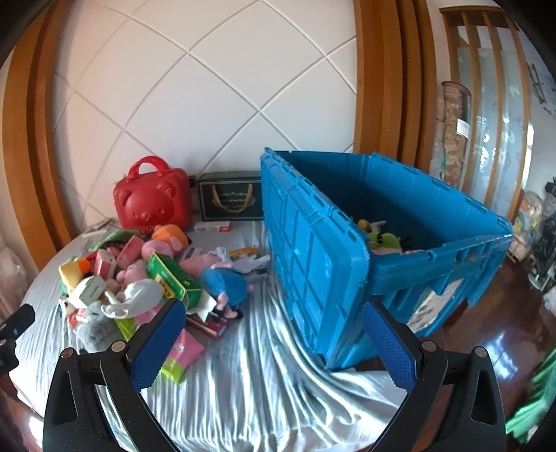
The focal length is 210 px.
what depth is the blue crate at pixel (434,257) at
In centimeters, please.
15.9
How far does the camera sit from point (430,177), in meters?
0.417
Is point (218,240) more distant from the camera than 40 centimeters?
Yes
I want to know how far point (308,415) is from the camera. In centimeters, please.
25.7
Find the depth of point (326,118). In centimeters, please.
83.3
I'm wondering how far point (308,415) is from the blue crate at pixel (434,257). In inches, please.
11.9
